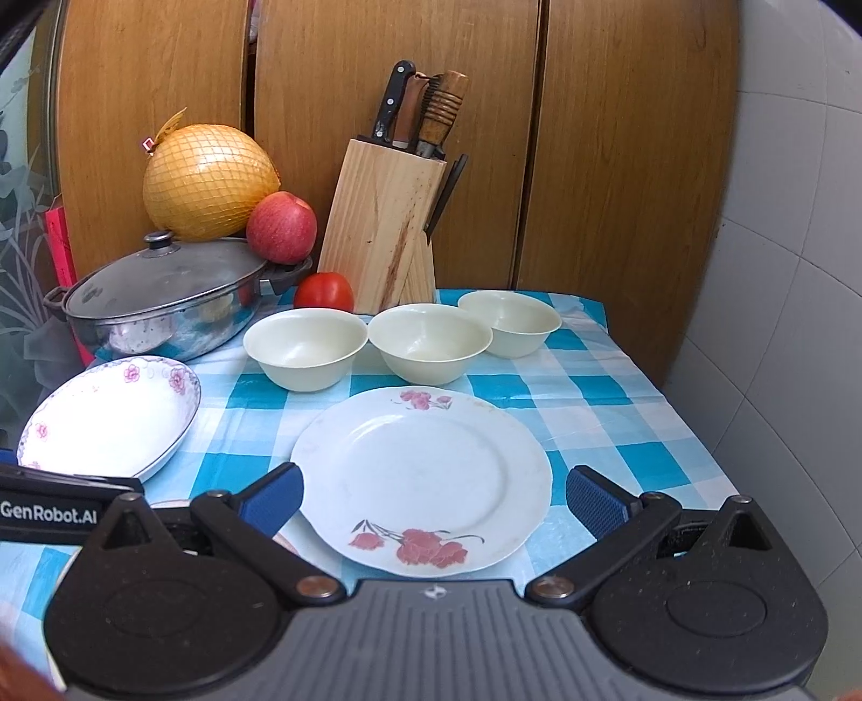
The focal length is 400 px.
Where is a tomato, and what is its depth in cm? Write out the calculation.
Location: (330, 290)
Edge pixels: (297, 288), (352, 292)
Size in pixels = √((352 - 297)² + (292 - 288)²) = 55 px
Physical size ≈ 6.2 cm
Distance = focal length · physical size / size in pixels = 400 · 6.2 / 55 = 45.1 cm
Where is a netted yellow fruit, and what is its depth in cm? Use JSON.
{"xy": [208, 176], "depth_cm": 33.3}
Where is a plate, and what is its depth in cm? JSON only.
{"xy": [423, 480], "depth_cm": 26.2}
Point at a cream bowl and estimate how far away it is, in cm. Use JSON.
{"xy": [426, 344], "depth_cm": 41.3}
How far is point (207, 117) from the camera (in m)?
0.398
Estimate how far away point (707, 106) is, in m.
0.415
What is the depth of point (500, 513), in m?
0.238
